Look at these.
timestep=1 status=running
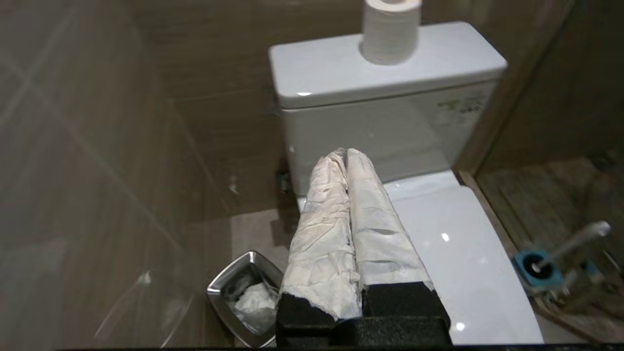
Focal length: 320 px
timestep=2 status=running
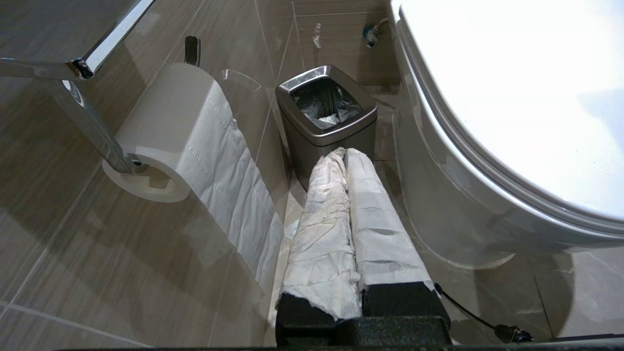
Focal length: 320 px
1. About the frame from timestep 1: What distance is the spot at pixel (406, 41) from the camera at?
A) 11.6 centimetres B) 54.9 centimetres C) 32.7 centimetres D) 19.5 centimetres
B)
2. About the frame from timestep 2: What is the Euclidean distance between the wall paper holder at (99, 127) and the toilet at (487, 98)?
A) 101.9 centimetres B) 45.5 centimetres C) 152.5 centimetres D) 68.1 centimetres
B)
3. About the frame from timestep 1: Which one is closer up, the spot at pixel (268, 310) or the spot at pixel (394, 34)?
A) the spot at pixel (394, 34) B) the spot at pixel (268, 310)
A)
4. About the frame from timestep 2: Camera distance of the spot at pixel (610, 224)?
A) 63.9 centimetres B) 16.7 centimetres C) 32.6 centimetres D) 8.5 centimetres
C)
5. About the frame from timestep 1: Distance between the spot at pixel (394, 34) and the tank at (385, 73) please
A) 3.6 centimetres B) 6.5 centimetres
B)
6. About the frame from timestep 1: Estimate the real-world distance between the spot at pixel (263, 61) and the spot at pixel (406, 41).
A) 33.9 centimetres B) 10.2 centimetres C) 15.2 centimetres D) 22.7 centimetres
A)
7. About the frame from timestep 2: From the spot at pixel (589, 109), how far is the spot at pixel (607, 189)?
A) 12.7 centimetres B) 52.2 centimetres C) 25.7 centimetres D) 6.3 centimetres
A)
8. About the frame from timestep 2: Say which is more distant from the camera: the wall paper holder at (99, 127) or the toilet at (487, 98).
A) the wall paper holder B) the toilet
B)
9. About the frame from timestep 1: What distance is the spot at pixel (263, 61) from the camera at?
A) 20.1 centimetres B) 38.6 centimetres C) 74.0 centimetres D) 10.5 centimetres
C)
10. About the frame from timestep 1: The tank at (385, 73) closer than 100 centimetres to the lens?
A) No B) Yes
B)
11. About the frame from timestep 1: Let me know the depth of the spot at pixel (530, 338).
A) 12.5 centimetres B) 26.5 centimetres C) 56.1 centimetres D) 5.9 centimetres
C)
